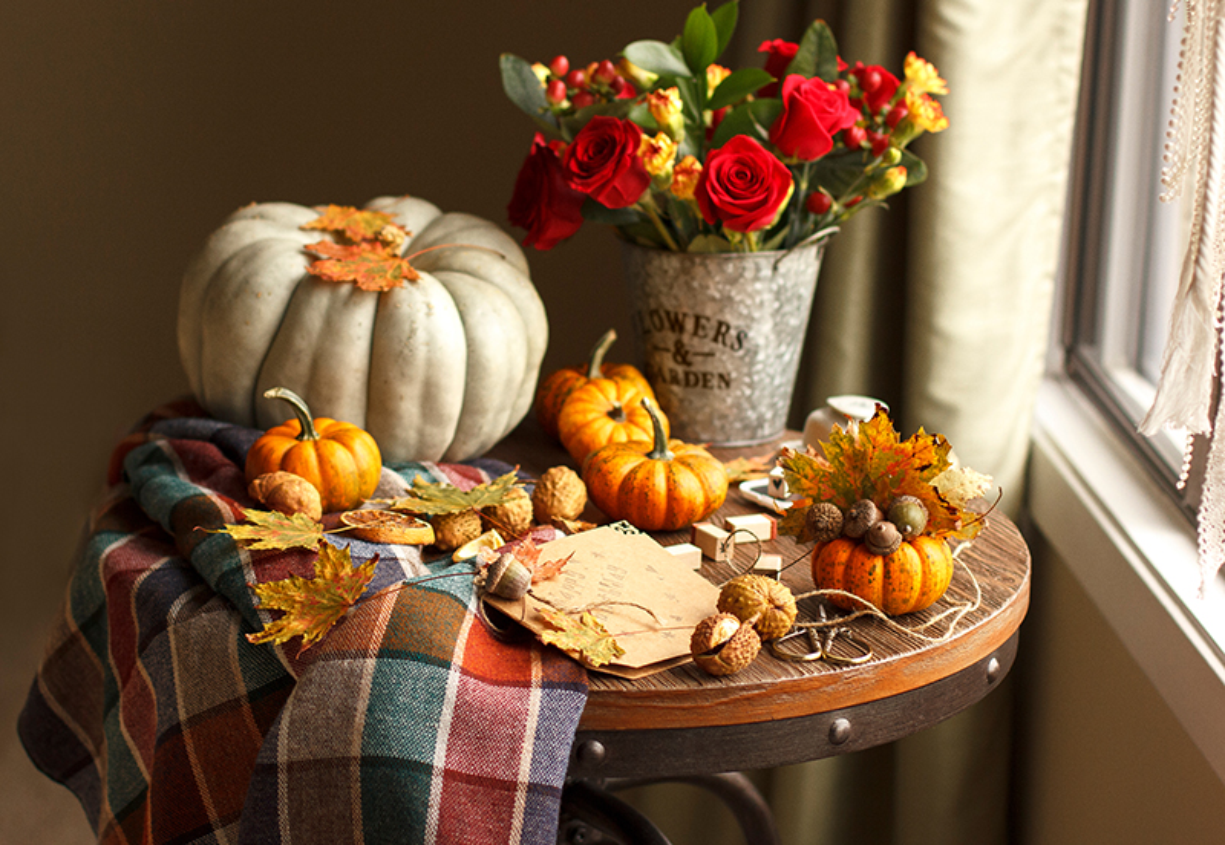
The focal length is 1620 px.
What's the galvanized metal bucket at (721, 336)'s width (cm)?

around 12.8 cm

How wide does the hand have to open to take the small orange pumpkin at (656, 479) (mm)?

around 83 mm

